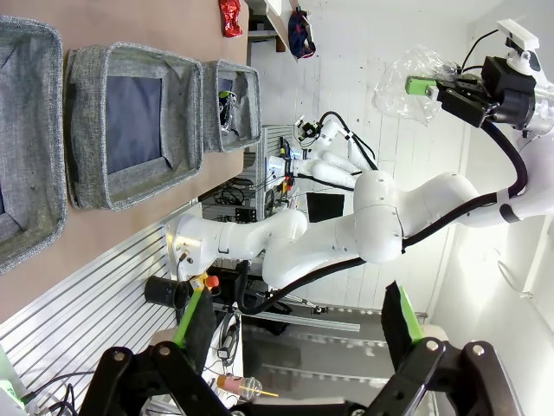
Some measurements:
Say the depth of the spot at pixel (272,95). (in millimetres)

3610

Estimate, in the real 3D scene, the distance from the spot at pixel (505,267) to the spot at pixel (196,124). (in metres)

2.600

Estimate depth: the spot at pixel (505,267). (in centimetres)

209.9

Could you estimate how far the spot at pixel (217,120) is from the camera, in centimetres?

66.5

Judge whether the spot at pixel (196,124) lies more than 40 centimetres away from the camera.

Yes.

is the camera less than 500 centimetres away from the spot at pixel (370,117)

Yes.

